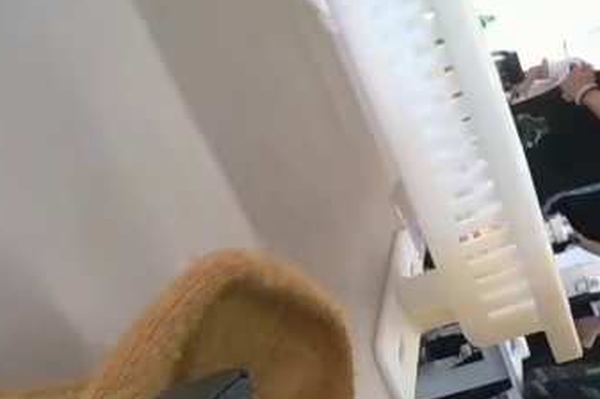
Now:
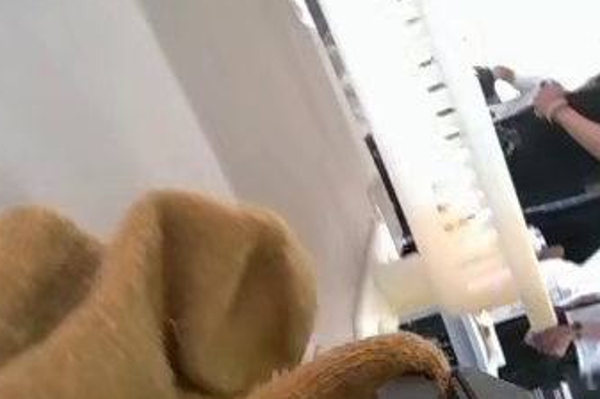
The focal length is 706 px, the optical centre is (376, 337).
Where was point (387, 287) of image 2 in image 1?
[409, 302]
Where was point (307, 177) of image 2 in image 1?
[325, 187]
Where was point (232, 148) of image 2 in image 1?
[244, 168]
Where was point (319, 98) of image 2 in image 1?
[339, 99]
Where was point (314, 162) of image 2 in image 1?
[333, 170]
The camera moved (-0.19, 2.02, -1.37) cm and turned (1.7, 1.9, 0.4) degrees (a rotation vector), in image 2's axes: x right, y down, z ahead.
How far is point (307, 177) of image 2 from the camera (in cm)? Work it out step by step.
Same point in image 1: (325, 187)
Lens distortion: small
With the camera's turn undone = (325, 187) rotated by (-1.7, -1.9, -0.4) degrees = (301, 209)
Shift in y = 209 − 177 = 32 px
Pixels from centre = 209 − 337 = -128 px
Depth = (focal length × move down − pixels from centre × move ahead) ÷ shift = (706 × 2.02 − (-128) × (-1.37)) ÷ 32 = (1426.12 − 175.36) ÷ 32 = 1250.76 ÷ 32 = 39.1 cm
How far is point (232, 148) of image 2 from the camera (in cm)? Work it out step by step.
Same point in image 1: (244, 168)
Lens distortion: small
With the camera's turn undone = (244, 168) rotated by (-1.7, -1.9, -0.4) degrees = (219, 190)
Shift in y = 190 − 148 = 42 px
Pixels from centre = 190 − 337 = -147 px
Depth = (focal length × move down − pixels from centre × move ahead) ÷ shift = (706 × 2.02 − (-147) × (-1.37)) ÷ 42 = (1426.12 − 201.39) ÷ 42 = 1224.73 ÷ 42 = 29.2 cm
